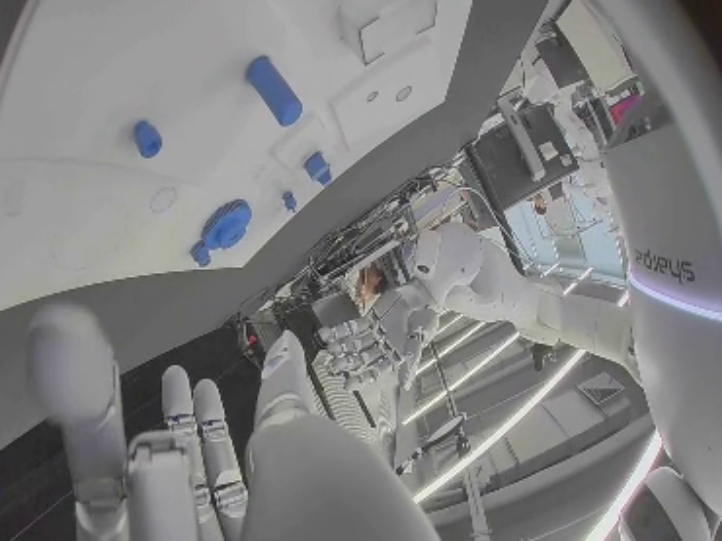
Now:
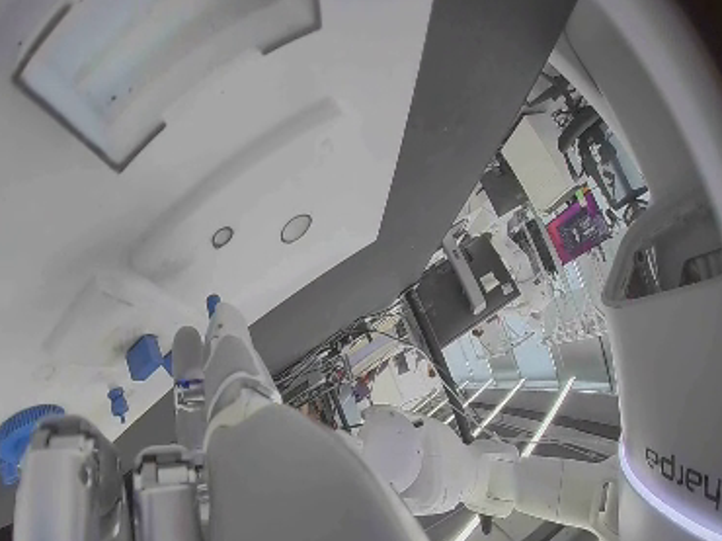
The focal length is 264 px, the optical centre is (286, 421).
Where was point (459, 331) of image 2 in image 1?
[519, 195]
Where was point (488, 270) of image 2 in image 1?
[547, 139]
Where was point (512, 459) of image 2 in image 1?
[557, 294]
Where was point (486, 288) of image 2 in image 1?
[545, 156]
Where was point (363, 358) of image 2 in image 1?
[428, 212]
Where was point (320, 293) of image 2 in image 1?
[403, 141]
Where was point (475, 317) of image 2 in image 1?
[534, 184]
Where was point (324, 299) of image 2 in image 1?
[405, 146]
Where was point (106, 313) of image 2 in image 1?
[309, 131]
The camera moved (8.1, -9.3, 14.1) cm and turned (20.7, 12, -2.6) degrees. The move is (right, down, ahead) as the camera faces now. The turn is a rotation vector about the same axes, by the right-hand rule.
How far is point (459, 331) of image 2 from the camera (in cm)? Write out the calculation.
Same point in image 1: (519, 195)
Lens distortion: too large to triangulate
Depth by eye ≈ 109.3 cm
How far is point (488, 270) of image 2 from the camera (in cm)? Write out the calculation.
Same point in image 1: (547, 139)
Lens distortion: too large to triangulate
Depth by eye ≈ 102.5 cm
